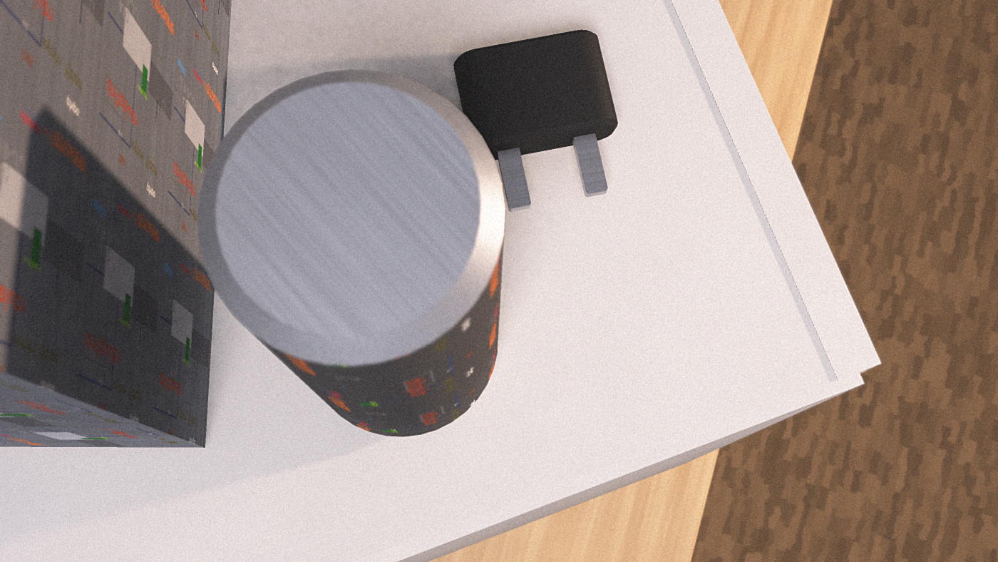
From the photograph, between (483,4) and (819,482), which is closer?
(483,4)

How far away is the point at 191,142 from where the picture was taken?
1.002 feet

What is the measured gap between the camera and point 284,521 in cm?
31.9

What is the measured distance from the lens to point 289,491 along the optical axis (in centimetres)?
32.1

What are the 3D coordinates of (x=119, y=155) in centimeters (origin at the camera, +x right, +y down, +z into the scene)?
(-7.9, -2.6, 24.6)

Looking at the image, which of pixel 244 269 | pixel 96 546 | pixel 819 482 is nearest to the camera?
pixel 244 269

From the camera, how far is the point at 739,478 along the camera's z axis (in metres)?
1.470

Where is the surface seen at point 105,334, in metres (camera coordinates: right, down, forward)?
(-0.079, 0.011, 0.237)

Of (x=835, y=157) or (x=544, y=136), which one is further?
(x=835, y=157)

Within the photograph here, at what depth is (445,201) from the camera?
0.200 meters

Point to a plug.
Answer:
[539, 105]

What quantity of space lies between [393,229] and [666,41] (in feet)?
0.585

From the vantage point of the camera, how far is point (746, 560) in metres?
1.448

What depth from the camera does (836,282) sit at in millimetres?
335

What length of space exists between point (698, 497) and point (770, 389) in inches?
12.09

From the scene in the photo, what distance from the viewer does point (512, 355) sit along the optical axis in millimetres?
330

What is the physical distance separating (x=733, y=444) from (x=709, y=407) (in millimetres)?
1189
